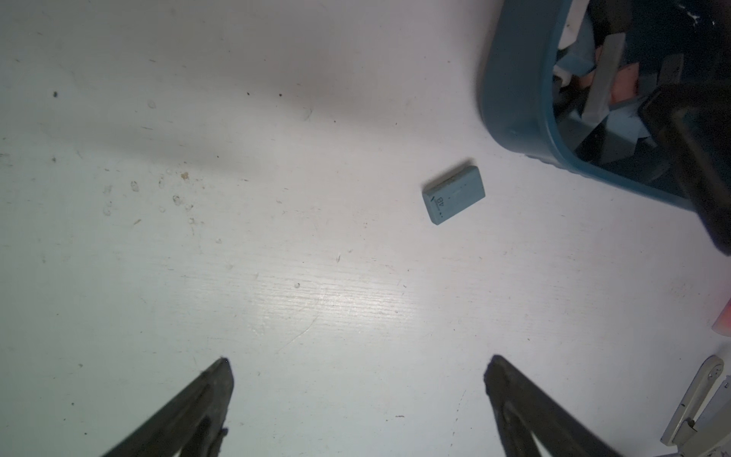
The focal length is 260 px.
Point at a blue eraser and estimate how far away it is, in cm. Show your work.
Location: (460, 191)
Endpoints: (427, 210), (481, 178)
Apparent size = sqrt((481 - 427)^2 + (210 - 178)^2) = 63 px
Real size ≈ 4.7 cm
Depth = focal length * real size / apparent size = 260 * 4.7 / 63 = 19.4 cm
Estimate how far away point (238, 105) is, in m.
0.151
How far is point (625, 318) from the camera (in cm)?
30.2
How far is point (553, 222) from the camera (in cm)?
23.4
